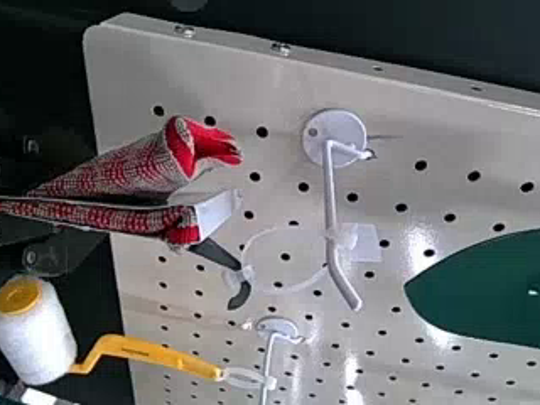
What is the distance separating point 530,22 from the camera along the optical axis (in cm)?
18.4

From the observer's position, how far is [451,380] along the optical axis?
0.309m

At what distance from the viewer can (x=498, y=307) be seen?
5.44 inches

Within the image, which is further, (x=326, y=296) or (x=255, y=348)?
(x=255, y=348)

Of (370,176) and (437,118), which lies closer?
(437,118)

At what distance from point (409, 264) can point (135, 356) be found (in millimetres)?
205

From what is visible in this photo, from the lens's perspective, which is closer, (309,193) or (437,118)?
(437,118)

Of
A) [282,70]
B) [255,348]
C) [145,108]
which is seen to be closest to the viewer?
[282,70]

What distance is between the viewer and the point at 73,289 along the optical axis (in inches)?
13.09

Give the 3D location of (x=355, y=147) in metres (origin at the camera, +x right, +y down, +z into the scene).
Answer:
(0.045, -0.029, 0.193)

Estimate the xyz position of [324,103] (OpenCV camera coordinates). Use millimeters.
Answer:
(28, -50, 186)

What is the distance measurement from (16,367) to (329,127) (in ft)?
0.883

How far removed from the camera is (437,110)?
7.13 inches

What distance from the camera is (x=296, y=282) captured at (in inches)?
10.39

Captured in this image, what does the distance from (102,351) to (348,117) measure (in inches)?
9.55

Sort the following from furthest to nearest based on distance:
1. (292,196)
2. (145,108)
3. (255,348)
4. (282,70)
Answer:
1. (255,348)
2. (292,196)
3. (145,108)
4. (282,70)

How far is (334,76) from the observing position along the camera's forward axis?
17.7cm

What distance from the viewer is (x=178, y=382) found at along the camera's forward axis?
0.381 m

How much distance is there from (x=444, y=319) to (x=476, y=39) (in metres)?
0.146

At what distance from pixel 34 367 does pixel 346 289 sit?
247 mm

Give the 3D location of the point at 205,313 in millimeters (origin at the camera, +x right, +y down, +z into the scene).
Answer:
(-53, 91, 299)

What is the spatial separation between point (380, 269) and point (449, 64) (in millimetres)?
131

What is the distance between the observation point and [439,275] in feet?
0.417
